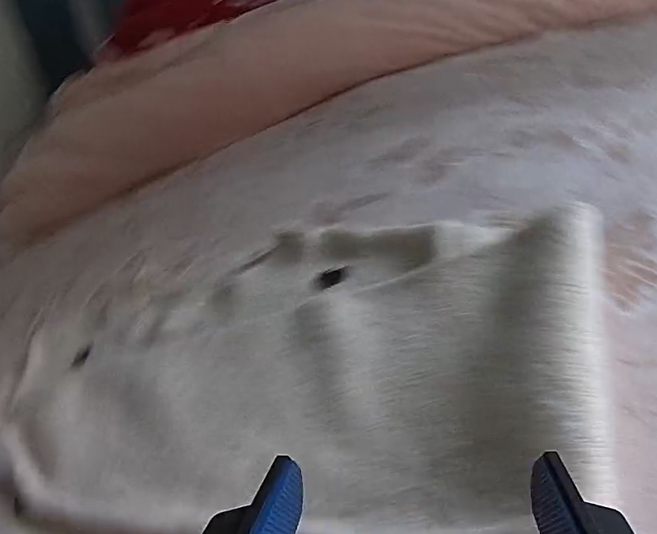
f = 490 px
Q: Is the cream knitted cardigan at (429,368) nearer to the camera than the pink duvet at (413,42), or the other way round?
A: the cream knitted cardigan
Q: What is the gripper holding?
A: Nothing appears to be held; its fingers are open over the cream fabric.
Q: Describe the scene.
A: A cream, fuzzy piece of clothing with dark spots that may be buttons lies folded on a pale pink patterned bedspread. Behind it is a rolled or bunched peach-pink cover, with something red at the top left. Two blue and black gripper fingertips show at the bottom, and the image is a little blurry.
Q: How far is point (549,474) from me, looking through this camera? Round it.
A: about 4 inches
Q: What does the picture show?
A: An open gripper above a cream fuzzy garment lying on a bed with pale pink patterned bedding.
